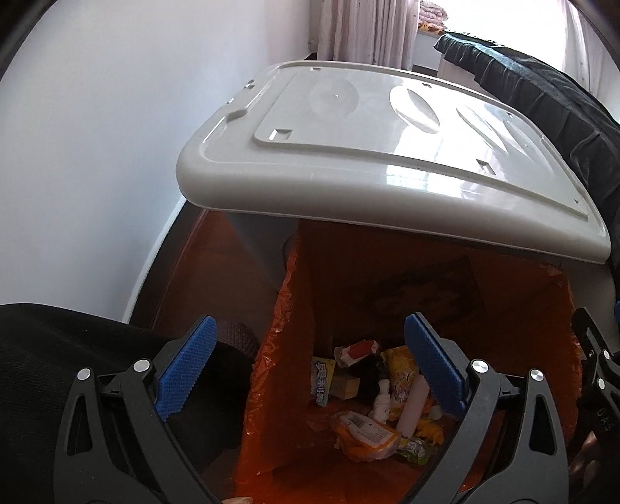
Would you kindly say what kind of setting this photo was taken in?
Indoors, in a room with curtains
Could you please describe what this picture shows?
A black gripper with blue pads reaches towards an orange-lined container holding small packets and bottles, with a large white plastic lid above it.
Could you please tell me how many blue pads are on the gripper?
Two blue pads
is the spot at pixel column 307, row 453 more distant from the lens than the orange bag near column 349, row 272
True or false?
True.
